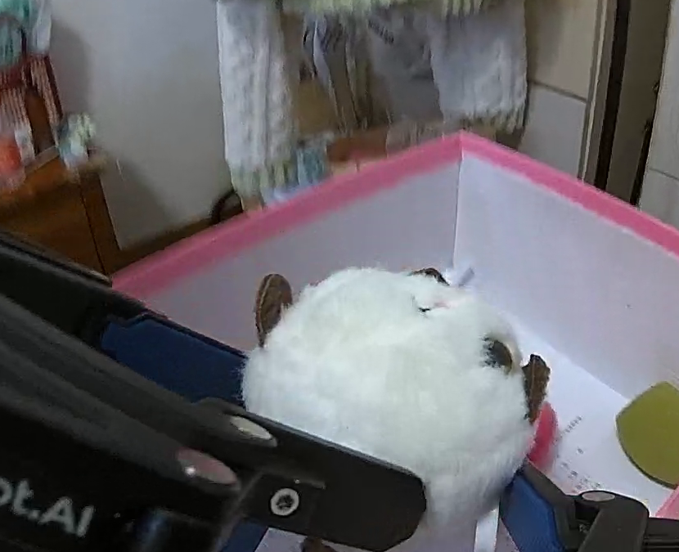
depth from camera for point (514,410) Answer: 11.8 centimeters
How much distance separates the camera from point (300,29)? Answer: 93.5 centimeters
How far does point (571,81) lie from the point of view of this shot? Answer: 103.9 centimeters
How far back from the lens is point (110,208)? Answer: 145.4 centimeters
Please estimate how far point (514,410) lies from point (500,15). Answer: 104.5 centimeters
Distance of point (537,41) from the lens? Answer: 105.1 centimeters
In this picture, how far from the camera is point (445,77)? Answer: 110.6 centimeters
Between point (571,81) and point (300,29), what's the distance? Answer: 50.2 centimeters
